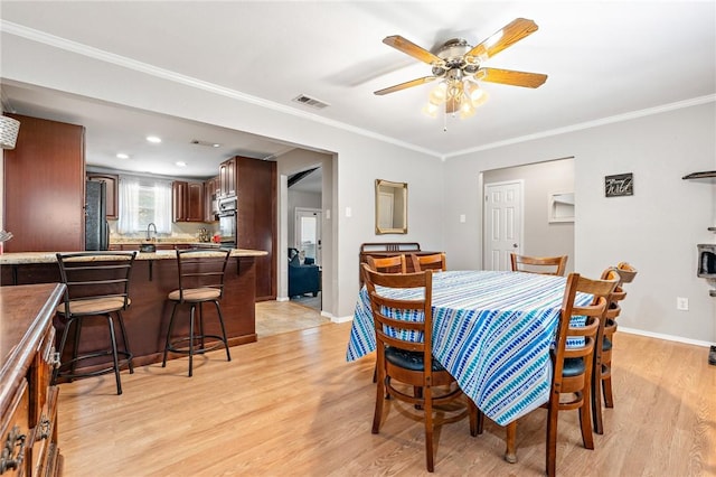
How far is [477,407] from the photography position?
65.8 inches

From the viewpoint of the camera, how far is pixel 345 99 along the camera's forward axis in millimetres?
3275

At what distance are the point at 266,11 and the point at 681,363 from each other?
4023 millimetres

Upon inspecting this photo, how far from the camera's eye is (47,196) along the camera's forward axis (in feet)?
11.1

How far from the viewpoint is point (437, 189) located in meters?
5.37

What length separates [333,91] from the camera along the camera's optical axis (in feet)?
10.2

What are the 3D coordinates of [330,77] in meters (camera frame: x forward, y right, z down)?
(2.84, -0.23, -1.34)

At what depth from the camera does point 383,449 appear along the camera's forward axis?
166 cm

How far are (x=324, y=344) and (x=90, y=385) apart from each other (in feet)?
5.85

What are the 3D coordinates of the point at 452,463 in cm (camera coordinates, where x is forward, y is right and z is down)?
(157, 44, 104)

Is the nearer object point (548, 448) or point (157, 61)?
point (548, 448)

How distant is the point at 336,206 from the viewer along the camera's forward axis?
4098 mm

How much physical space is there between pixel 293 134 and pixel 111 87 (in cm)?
156

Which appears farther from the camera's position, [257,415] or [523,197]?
[523,197]

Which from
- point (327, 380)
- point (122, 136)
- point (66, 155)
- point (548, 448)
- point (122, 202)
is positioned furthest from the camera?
point (122, 202)

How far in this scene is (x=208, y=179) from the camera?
24.2ft

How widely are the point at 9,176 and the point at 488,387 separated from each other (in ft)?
14.5

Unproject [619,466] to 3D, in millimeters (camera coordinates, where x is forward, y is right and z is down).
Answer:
(1543, 1187, 1035)

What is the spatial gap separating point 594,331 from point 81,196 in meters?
4.53

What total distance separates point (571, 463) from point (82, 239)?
4.39 m

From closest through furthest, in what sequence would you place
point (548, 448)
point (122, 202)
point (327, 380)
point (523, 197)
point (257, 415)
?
point (548, 448) → point (257, 415) → point (327, 380) → point (523, 197) → point (122, 202)

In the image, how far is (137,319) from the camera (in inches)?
107

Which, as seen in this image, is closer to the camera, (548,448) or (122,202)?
(548,448)
